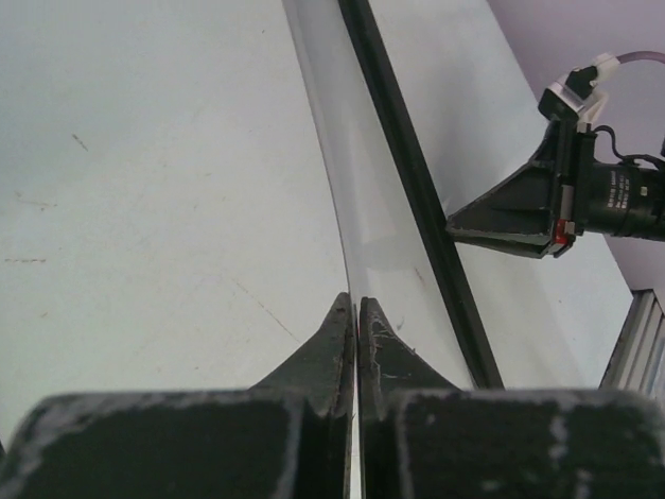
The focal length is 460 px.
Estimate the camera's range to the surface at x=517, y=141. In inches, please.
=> ~19.6 in
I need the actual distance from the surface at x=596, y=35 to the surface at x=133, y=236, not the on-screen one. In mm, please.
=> ~542 mm
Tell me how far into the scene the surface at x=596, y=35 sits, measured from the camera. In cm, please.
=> ~50.6 cm
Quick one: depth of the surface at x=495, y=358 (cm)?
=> ~40.5 cm
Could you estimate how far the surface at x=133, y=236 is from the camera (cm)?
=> ~25.5 cm
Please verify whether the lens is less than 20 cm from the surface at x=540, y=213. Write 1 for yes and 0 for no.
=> 0
